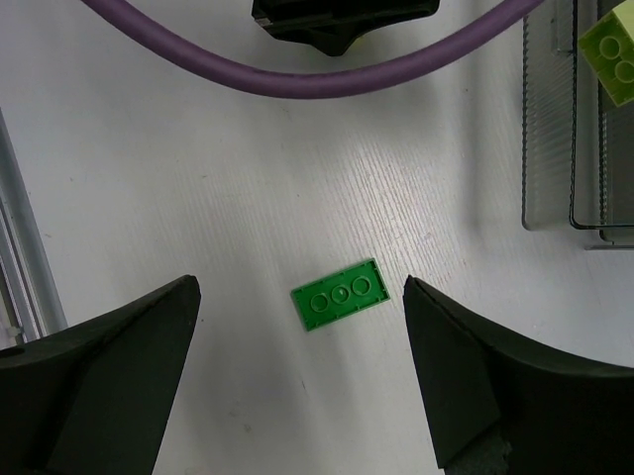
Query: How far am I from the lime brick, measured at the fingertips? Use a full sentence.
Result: Measured at the fingertips, my distance to the lime brick is 0.218 m.
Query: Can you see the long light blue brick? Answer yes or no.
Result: No
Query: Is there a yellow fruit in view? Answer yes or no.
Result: No
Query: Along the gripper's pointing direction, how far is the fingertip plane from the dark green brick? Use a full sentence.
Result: The along-axis distance from the fingertips to the dark green brick works out to 0.069 m.
